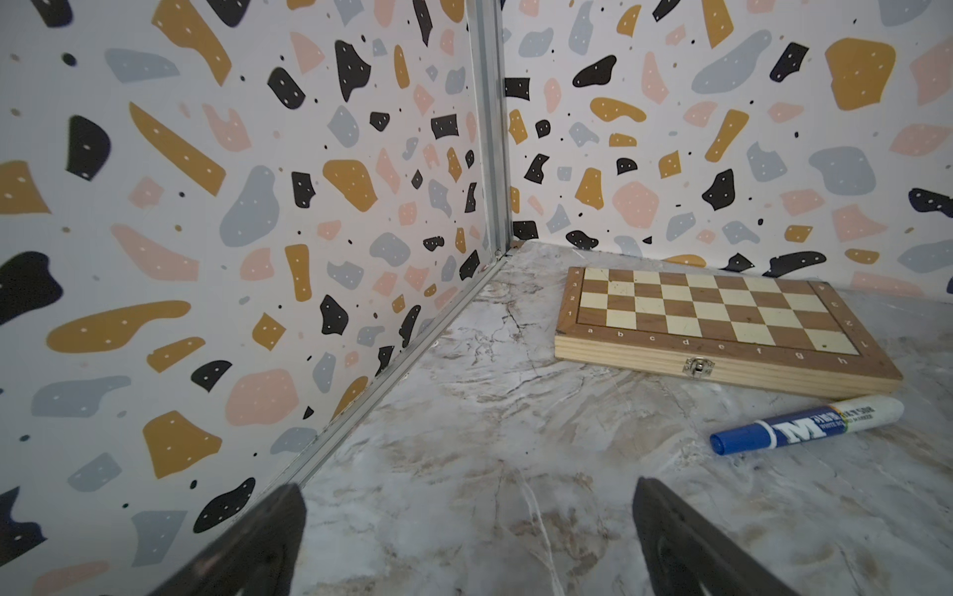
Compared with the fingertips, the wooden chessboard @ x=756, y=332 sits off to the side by 244 millimeters to the right.
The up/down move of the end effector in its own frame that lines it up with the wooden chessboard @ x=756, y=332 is 55 millimeters down.
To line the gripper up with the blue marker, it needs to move 264 millimeters to the right.
